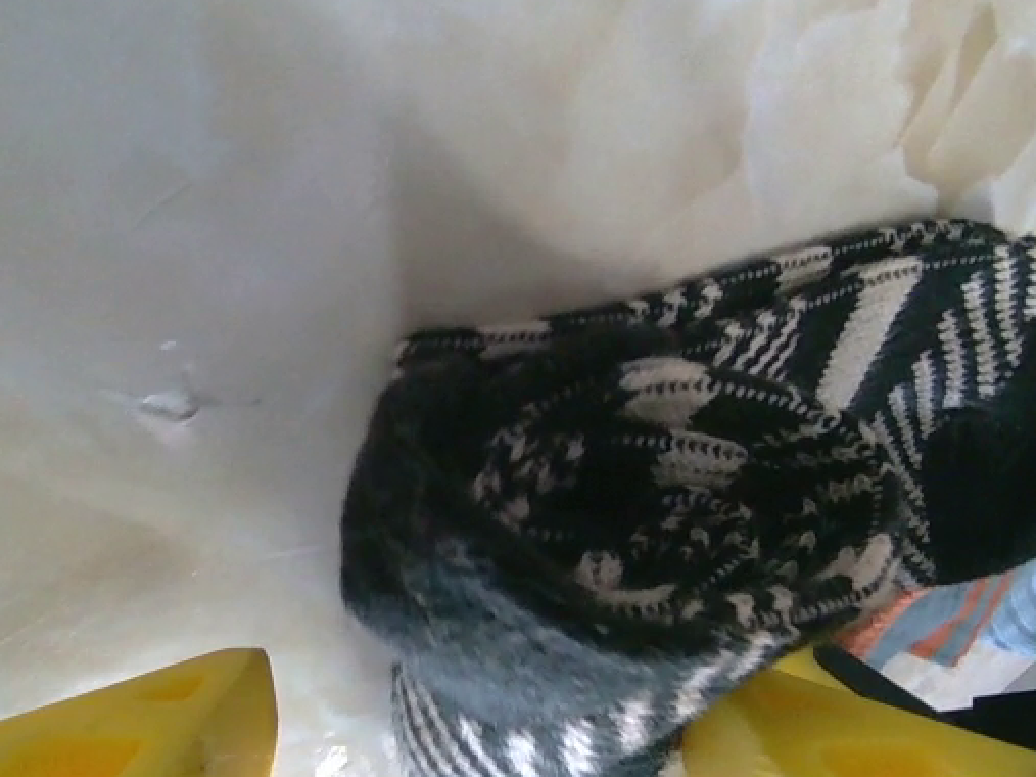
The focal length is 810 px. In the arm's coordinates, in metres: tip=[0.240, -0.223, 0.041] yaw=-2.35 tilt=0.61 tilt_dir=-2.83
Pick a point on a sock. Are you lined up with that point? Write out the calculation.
Sock: pixel (620, 501)
Going straight down, the gripper lands at: (479, 695)
Gap right in the picture ≈ 0.021 m
Gap up in the picture ≈ 0.018 m
Picture right, in the arm's axes = (cos(yaw), sin(yaw)) = (cos(-2.35), sin(-2.35)) = (-0.703, -0.711)
Picture up, in the arm's axes = (-sin(yaw), cos(yaw)) = (0.711, -0.703)
Move = gap right × picture right + gap up × picture up = 0.021 × (-0.703, -0.711) + 0.018 × (0.711, -0.703) = (-0.002, -0.028) m
Target = tip + move = (0.240, -0.223) + (-0.002, -0.028) = (0.238, -0.251) m
Distance to move = √((-0.002)² + (-0.028)²) = 0.028 m
Lined up (within 0.02 m)? 0.028 ≥ 0.02, so no
